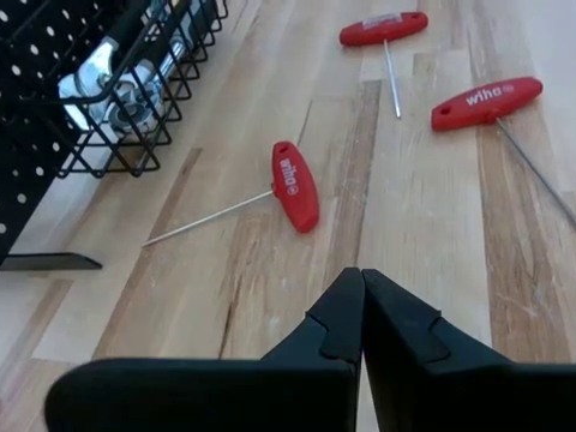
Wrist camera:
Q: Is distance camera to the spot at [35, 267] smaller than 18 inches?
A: Yes
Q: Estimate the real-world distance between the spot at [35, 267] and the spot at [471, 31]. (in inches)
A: 15.2
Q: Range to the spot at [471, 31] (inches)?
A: 12.4
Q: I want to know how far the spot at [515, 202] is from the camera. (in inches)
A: 8.4
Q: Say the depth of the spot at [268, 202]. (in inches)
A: 10.6
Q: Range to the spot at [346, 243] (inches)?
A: 9.1
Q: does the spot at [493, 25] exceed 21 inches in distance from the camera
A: No
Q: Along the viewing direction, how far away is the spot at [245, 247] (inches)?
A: 9.9
